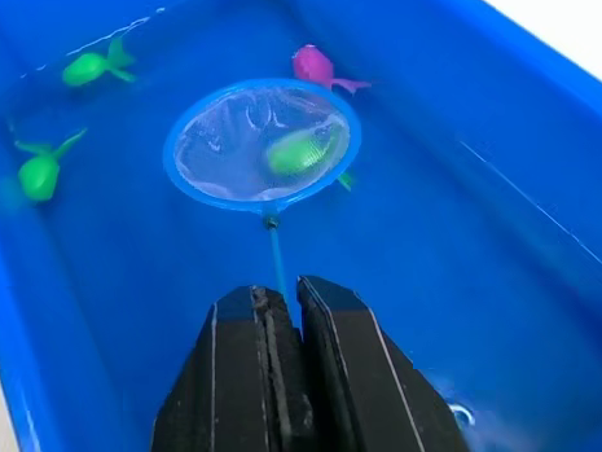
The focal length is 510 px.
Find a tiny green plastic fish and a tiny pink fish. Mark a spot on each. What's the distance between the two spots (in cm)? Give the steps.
Tiny green plastic fish: pixel (89, 65), depth ≈ 26.3 cm
Tiny pink fish: pixel (312, 65), depth ≈ 24.0 cm
Difference across the image ≈ 11.3 cm
Depth difference = 26.3 − 24.0 = 2.3 cm
Total distance = √(difference across the image² + depth difference²) = √(11.3² + 2.3²) = 11.5 cm
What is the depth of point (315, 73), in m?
0.239
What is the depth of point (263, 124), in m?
0.200
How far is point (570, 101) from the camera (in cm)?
15.2
